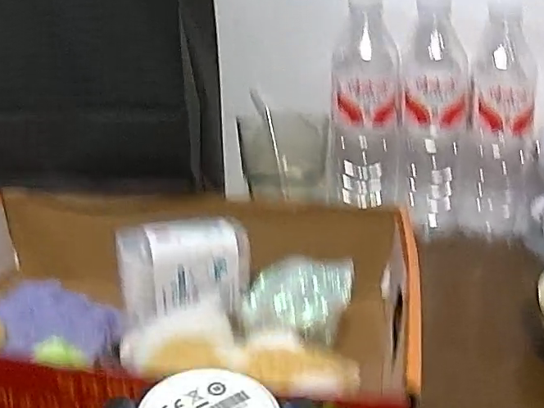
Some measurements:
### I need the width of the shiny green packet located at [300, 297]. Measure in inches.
2.3 in

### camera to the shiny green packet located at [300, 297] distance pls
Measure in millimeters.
349 mm

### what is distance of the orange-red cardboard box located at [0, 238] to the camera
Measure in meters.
0.494 m

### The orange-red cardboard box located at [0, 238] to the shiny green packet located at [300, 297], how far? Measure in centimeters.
27.4 cm

